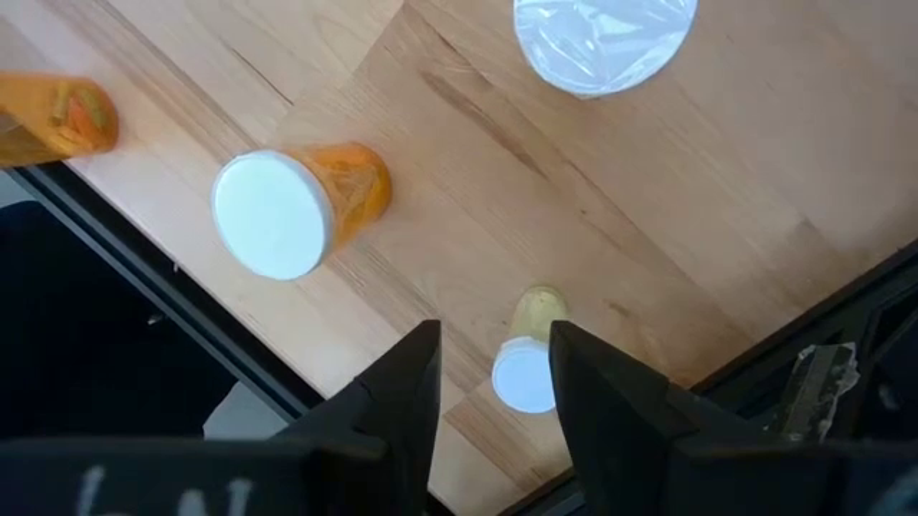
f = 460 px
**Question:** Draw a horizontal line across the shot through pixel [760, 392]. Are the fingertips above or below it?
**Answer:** above

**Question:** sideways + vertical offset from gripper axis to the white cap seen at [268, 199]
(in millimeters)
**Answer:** left: 72 millimeters / up: 21 millimeters

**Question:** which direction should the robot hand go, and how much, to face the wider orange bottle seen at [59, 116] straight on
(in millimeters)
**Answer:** left: 191 millimeters / up: 43 millimeters

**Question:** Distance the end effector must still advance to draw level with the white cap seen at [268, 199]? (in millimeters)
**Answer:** 52 millimeters

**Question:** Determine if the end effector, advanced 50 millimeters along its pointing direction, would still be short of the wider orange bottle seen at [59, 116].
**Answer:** yes

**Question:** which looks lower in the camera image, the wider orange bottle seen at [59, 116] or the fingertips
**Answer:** the fingertips

